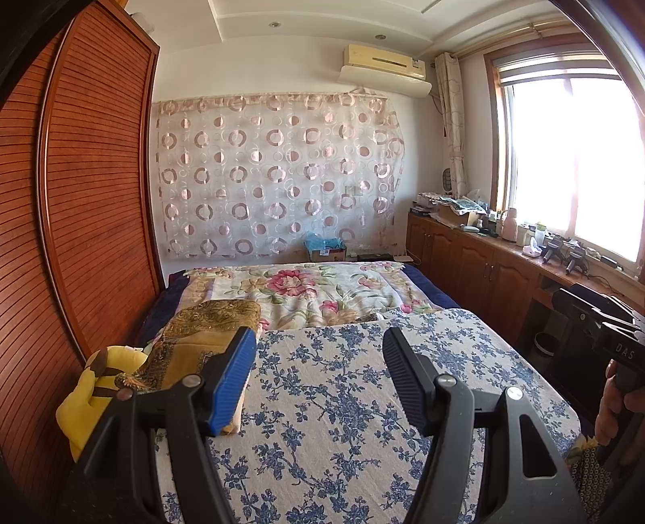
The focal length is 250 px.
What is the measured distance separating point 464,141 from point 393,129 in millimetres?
669

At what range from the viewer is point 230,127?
168.0 cm

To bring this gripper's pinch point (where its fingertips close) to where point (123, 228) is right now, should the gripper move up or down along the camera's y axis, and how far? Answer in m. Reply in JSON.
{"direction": "up", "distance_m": 0.195}

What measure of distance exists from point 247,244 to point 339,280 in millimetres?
1057

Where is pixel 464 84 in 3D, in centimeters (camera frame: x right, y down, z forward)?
(131.0, -166.8, 150.2)

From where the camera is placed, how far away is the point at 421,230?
2100 mm

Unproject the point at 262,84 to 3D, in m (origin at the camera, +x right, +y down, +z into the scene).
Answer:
(-0.485, -1.517, 1.608)

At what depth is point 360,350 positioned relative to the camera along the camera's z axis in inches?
17.24

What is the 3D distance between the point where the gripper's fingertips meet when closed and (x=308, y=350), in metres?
0.330

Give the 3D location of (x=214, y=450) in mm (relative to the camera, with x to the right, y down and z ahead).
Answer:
(-145, 249, 244)

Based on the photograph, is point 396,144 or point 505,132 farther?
point 396,144

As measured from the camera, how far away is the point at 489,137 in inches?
57.93

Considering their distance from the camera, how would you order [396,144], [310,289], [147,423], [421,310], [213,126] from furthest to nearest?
[396,144]
[213,126]
[310,289]
[421,310]
[147,423]

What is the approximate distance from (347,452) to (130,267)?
105.4 centimetres

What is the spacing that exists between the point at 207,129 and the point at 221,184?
502mm

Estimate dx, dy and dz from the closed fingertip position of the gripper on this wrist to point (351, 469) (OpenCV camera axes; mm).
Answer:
(38, 218, 99)

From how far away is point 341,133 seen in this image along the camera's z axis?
187.7cm

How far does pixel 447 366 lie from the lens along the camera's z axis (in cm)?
40.1

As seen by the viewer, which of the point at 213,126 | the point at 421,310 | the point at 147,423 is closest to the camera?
the point at 147,423

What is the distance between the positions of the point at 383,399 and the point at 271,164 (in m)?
1.924

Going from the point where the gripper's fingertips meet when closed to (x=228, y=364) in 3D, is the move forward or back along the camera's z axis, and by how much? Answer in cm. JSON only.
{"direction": "back", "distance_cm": 4.8}

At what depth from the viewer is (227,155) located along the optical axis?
1.762m

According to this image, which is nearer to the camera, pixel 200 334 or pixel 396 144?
pixel 200 334

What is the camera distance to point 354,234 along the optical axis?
7.251 ft

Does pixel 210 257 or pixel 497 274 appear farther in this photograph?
pixel 210 257

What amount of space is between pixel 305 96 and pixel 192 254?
66.12 inches

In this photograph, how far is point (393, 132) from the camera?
1.937 meters
